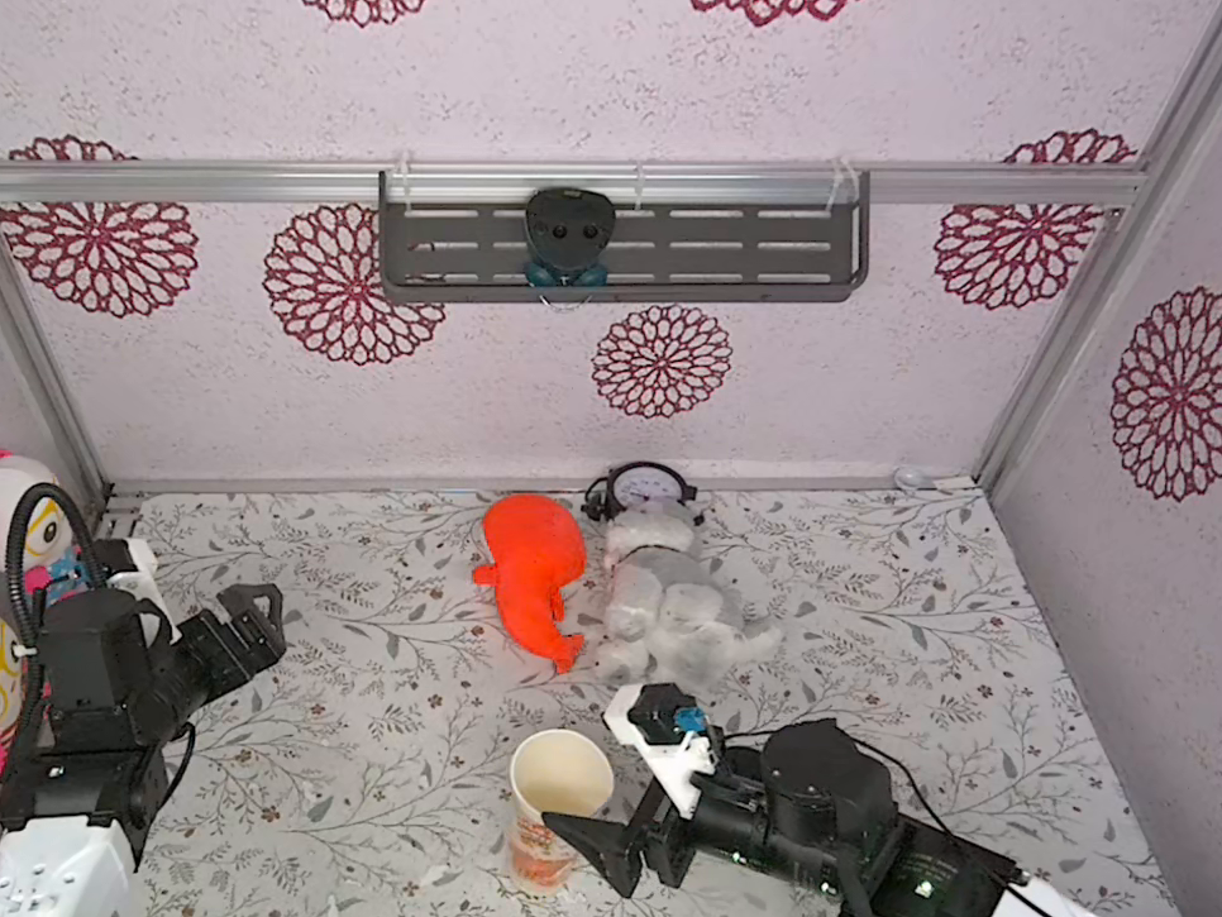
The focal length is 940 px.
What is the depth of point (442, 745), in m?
0.996
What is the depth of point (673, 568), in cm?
101.2
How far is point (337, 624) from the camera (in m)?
1.101
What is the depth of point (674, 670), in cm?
100.3
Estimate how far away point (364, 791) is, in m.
0.962
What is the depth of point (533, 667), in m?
1.056
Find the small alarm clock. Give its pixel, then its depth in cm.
(628, 483), 121.6 cm
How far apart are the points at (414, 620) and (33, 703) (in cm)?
54.4
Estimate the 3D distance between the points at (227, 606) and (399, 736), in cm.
33.7
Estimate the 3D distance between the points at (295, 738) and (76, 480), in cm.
50.7
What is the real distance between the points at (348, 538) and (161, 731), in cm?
55.7
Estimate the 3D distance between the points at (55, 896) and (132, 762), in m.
0.098
